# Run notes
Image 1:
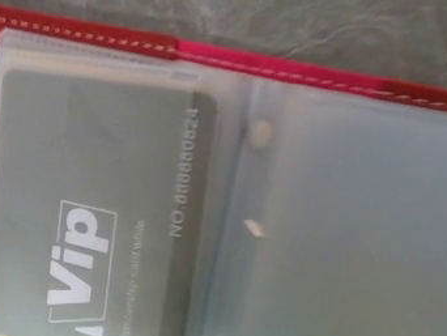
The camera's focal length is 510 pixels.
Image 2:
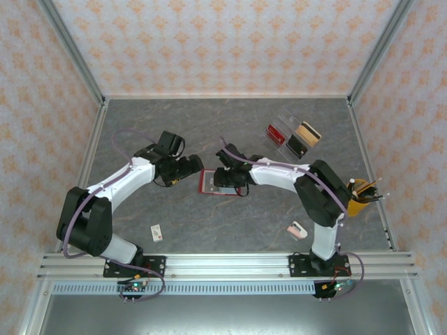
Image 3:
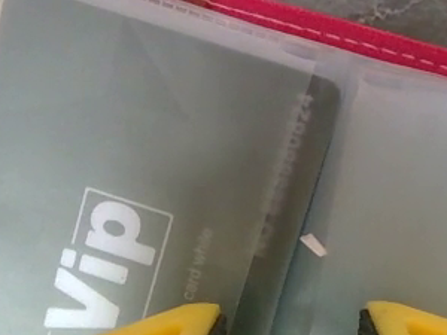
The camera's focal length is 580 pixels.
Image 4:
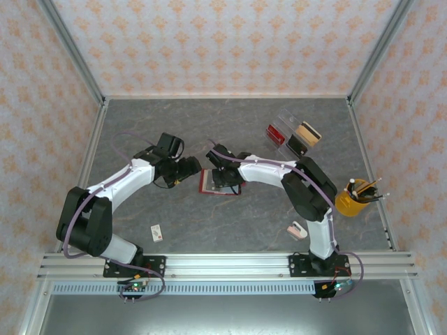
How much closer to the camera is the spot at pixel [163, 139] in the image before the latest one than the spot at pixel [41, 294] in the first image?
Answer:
0.027 m.
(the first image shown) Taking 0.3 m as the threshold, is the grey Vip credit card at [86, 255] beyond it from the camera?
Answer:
Nope.
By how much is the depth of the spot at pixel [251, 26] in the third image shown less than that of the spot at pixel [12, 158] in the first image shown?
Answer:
0.032 m.
